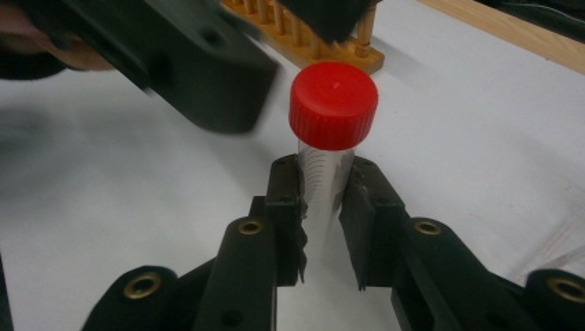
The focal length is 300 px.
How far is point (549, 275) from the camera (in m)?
0.056
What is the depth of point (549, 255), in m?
0.194
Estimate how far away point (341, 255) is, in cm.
20.2
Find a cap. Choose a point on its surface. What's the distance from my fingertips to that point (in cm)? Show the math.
Where the fingertips would meet: pixel (315, 182), depth ≈ 11.2 cm
Cap: pixel (334, 91), depth ≈ 5.8 cm
Forward = object depth - fingertip depth = 5.8 - 11.2 = -5.4 cm
Right of the fingertips ≈ -0.1 cm
Down from the fingertips ≈ -2.1 cm
Distance = √(forward² + right² + down²) = √((-5.4)² + (-0.1)² + (-2.1)²) = 5.8 cm
